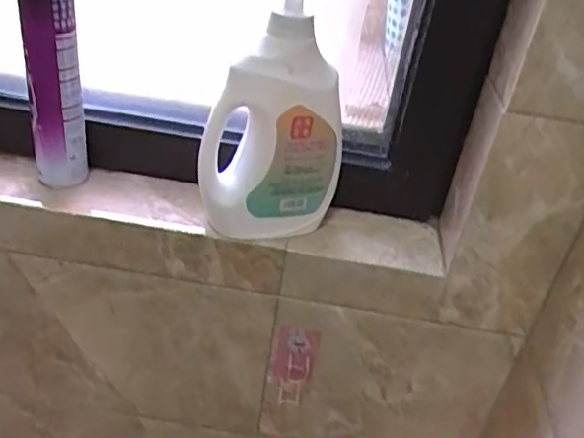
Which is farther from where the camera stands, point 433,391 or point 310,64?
point 433,391

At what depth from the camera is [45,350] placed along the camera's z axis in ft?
3.005

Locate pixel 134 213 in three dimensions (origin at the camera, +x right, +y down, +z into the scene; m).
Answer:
(-0.213, -0.007, 0.818)

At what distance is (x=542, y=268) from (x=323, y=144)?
1.020ft

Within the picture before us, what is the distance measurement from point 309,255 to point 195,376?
0.293 m

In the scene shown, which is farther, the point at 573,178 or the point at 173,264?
the point at 173,264

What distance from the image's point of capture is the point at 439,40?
736 mm

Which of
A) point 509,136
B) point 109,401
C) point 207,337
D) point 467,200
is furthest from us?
point 109,401

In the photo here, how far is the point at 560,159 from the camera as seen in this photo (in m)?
0.680

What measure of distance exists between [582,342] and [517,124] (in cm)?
24.4

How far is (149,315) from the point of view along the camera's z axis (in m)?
0.856

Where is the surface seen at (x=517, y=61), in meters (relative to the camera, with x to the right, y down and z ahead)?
(0.235, -0.164, 0.639)

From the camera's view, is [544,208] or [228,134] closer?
[544,208]

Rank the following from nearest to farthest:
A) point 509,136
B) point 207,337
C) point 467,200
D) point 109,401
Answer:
point 509,136 → point 467,200 → point 207,337 → point 109,401

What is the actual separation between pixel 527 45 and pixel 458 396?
0.508m

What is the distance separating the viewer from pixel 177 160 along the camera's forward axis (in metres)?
0.900

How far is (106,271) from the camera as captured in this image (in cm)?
80.7

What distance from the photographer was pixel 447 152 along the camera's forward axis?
81.9 cm

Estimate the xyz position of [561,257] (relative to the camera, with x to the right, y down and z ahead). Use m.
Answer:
(0.328, 0.048, 0.744)

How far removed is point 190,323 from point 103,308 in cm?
12.6

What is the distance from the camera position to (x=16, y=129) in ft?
2.806

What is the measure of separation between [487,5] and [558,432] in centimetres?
48.7

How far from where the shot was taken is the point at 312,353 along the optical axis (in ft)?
2.842
